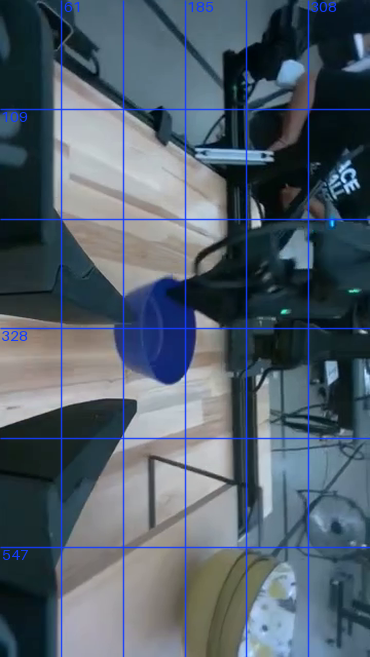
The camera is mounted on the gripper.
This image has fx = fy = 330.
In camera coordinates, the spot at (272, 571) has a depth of 31 centimeters.
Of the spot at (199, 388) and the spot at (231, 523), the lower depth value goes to the spot at (231, 523).
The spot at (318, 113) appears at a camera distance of 125 centimeters.
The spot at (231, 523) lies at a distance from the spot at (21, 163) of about 44 centimeters.
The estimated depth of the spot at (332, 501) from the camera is 316 centimeters.
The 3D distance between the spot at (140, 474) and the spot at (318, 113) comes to 140 centimeters.
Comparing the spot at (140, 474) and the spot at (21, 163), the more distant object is the spot at (140, 474).
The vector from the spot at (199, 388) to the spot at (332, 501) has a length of 329 centimeters.
